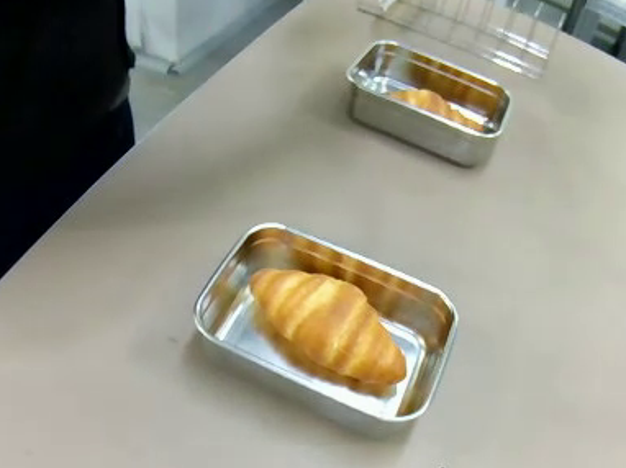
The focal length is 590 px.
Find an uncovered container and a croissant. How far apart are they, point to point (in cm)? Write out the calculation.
Uncovered container: at (418, 315), depth ~ 47.8 cm
Croissant: at (320, 313), depth ~ 45.7 cm
Offset across the image ~ 8.4 cm
Depth offset = 47.8 - 45.7 = 2.1 cm
Straight-line distance = sqrt(offset across the image**2 + depth offset**2) = sqrt(8.4**2 + 2.1**2) = 8.7 cm
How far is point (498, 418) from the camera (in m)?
0.46
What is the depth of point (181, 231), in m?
0.54
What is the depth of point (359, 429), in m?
0.45
